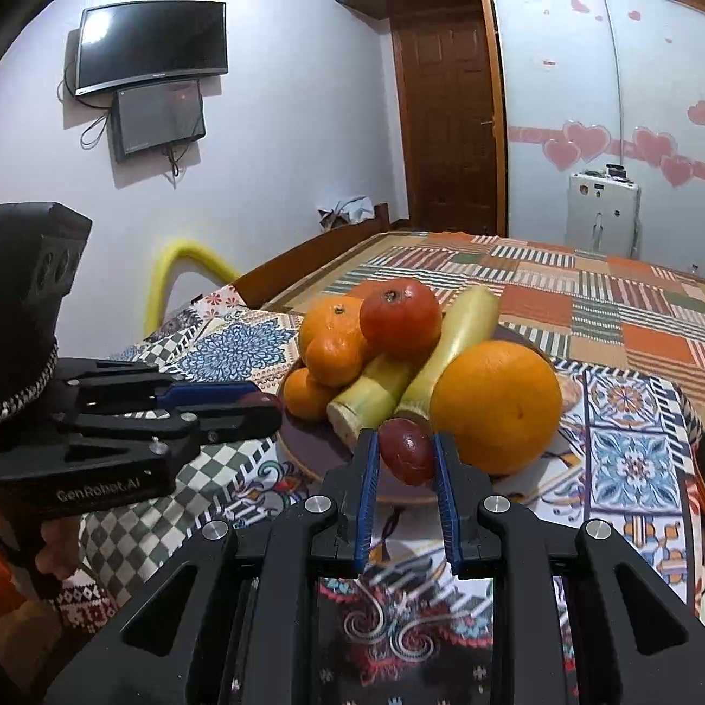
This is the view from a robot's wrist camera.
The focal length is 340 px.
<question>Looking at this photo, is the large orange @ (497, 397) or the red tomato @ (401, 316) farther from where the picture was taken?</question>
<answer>the red tomato</answer>
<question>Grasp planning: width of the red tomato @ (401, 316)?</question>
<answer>4.8 centimeters</answer>
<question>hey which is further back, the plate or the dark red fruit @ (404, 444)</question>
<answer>the plate</answer>
